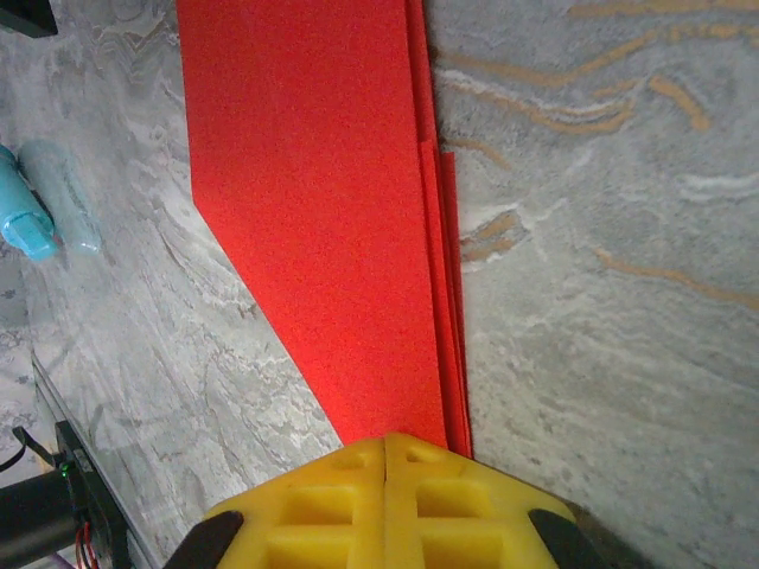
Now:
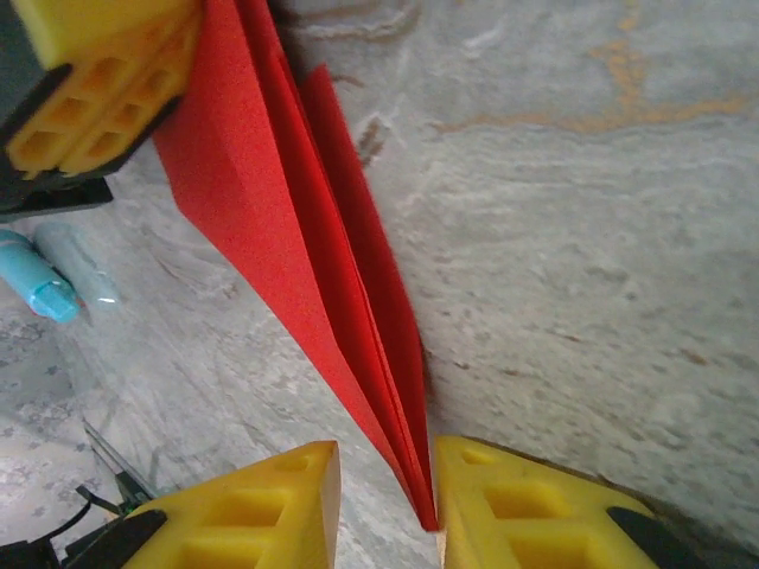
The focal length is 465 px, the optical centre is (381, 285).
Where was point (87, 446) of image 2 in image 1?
[30, 379]
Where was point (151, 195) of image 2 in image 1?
[174, 171]
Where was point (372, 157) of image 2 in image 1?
[492, 253]
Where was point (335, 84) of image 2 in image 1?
[463, 151]
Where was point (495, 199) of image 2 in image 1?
[658, 373]
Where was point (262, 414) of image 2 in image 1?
[249, 447]
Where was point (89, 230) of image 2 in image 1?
[87, 175]
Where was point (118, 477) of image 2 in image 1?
[58, 424]
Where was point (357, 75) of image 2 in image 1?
[502, 152]
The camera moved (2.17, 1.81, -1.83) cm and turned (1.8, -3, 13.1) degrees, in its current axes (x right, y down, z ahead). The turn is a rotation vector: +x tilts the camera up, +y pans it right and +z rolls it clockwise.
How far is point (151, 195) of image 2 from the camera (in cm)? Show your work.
Same point in image 1: (174, 171)
Lens distortion: small
Corrected for the turn = (174, 171) rotated by (-1.8, 3, -13.1) degrees = (185, 234)
Shift in y = 234 - 195 = 39 px
Pixels from centre = 234 - 285 = -51 px
Depth = (focal length × move down - pixels from centre × move ahead) / shift = (465 × 1.81 - (-51) × (-1.83)) / 39 = (841.65 - 93.33) / 39 = 748.32 / 39 = 19.2 cm
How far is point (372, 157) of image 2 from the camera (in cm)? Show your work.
Same point in image 1: (492, 253)
Lens distortion: small
Corrected for the turn = (492, 253) rotated by (-1.8, 3, -13.1) degrees = (509, 240)
Shift in x = 509 - 372 = 137 px
Pixels from centre = 509 - 381 = 128 px
Depth = (focal length × move right - pixels from centre × move ahead) / shift = (465 × 2.17 - 128 × (-1.83)) / 137 = (1009.05 - (-234.24)) / 137 = 1243.29 / 137 = 9.1 cm
